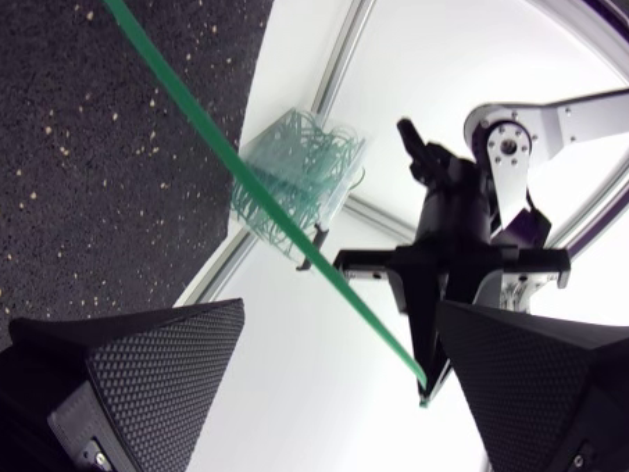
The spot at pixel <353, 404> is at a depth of 56.8 cm.
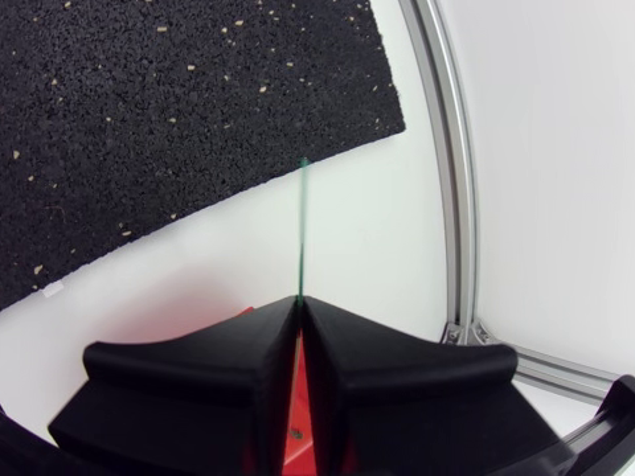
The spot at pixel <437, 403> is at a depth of 3.6 cm.
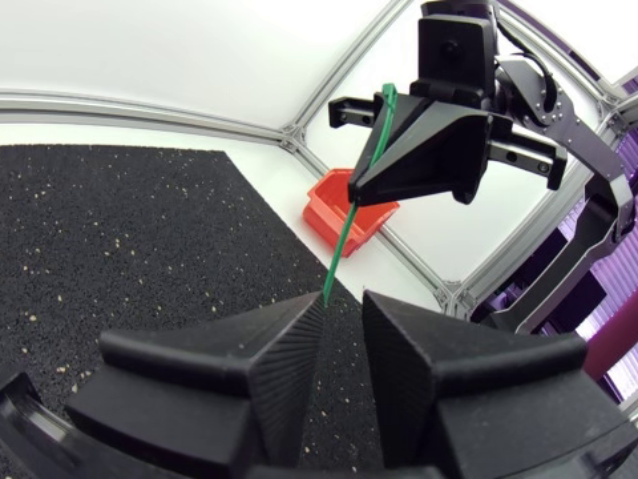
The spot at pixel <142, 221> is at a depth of 32.8 cm.
